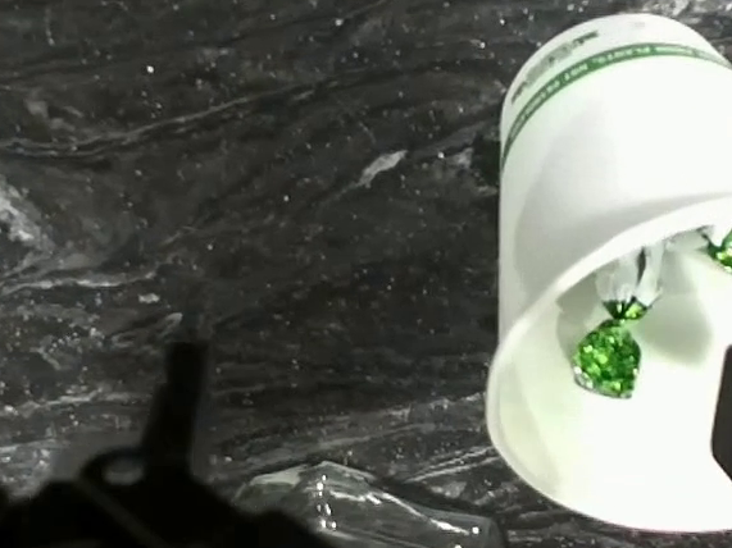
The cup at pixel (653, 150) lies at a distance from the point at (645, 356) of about 7.4 cm.
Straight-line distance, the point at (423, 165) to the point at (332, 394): 10.9 cm.
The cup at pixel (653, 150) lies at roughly 19.2 cm from the camera.
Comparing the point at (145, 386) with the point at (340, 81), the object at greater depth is the point at (145, 386).
